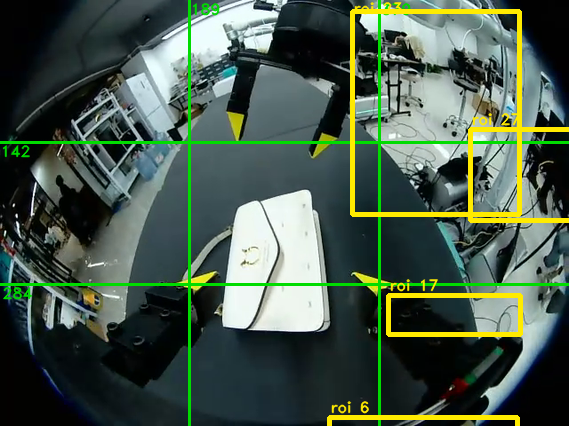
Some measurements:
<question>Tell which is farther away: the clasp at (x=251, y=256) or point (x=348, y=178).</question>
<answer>point (x=348, y=178)</answer>
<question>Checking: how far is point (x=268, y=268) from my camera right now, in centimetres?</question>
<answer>22.7 cm</answer>
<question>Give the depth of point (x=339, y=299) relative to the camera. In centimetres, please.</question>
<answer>23.3 cm</answer>
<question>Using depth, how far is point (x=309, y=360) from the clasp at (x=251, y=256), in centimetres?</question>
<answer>16.9 cm</answer>
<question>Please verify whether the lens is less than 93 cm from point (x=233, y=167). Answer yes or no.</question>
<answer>yes</answer>
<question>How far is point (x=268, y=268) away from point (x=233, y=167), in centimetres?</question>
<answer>35.7 cm</answer>
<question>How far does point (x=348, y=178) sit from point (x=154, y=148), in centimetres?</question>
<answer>375.6 cm</answer>
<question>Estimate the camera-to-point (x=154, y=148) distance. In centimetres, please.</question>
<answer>281.8 cm</answer>
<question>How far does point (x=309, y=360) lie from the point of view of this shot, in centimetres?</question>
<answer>19.0 cm</answer>
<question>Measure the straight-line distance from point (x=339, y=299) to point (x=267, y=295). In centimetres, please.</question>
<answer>10.1 cm</answer>
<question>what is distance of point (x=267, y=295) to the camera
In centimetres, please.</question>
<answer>21.2 cm</answer>
